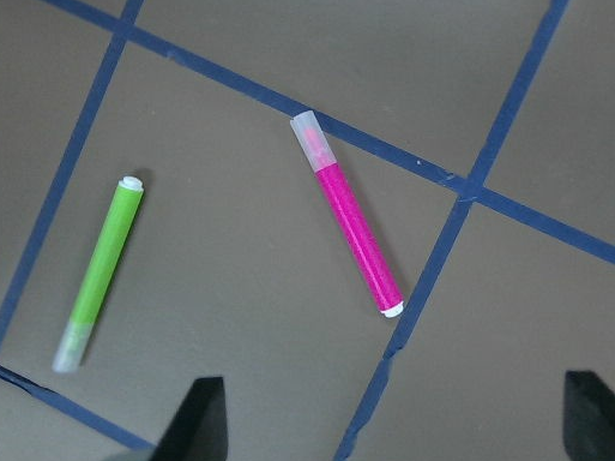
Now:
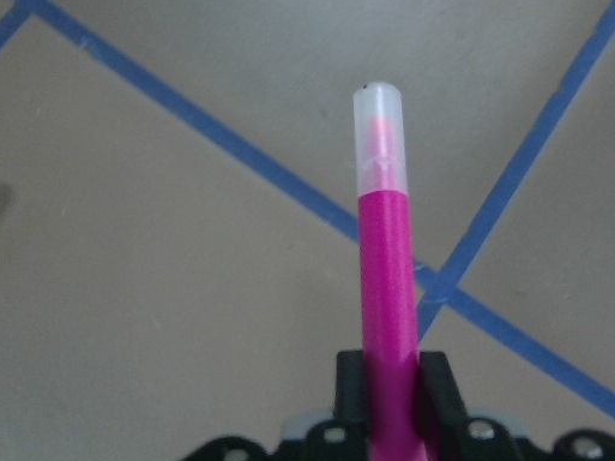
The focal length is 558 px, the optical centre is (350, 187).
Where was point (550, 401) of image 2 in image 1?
[565, 260]
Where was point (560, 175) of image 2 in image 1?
[557, 83]
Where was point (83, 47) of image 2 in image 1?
[170, 58]
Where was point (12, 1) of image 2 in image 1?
[110, 34]
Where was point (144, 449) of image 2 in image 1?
[281, 330]
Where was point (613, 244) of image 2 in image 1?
[607, 131]
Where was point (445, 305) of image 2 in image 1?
[475, 202]
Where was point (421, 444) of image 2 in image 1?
moved
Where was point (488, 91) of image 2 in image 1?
[488, 24]
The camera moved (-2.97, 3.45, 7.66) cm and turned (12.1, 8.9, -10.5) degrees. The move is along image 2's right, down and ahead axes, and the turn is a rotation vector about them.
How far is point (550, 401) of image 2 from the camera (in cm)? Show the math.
Match in image 1: (565, 260)
Lens distortion: small
Corrected for the turn = (565, 260) rotated by (-12.1, -8.9, 10.5) degrees = (452, 410)
Shift in x = 452 - 550 = -98 px
Pixels from centre = 452 - 350 = 102 px
Depth = (focal length * move right - pixels from centre * move ahead) / shift = (558 * (-2.97) - 102 * 7.66) / (-98) = (-1657.26 - 781.32) / (-98) = -2438.58 / (-98) = 24.9 cm
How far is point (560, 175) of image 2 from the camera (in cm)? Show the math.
Match in image 1: (557, 83)
Lens distortion: small
Corrected for the turn = (557, 83) rotated by (-12.1, -8.9, 10.5) degrees = (466, 233)
Shift in x = 466 - 560 = -94 px
Pixels from centre = 466 - 350 = 116 px
Depth = (focal length * move right - pixels from centre * move ahead) / shift = (558 * (-2.97) - 116 * 7.66) / (-94) = (-1657.26 - 888.56) / (-94) = -2545.82 / (-94) = 27.1 cm
